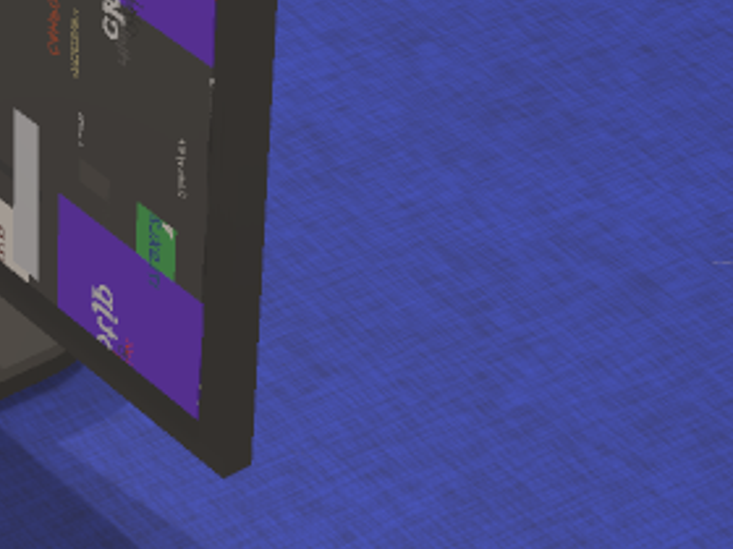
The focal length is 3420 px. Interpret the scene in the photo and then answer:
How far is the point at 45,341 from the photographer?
910 millimetres

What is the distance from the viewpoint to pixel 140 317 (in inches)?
29.13

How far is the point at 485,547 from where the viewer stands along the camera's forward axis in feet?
2.867

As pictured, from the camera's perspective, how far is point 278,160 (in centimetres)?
100.7

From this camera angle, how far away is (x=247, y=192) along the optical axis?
0.695 m
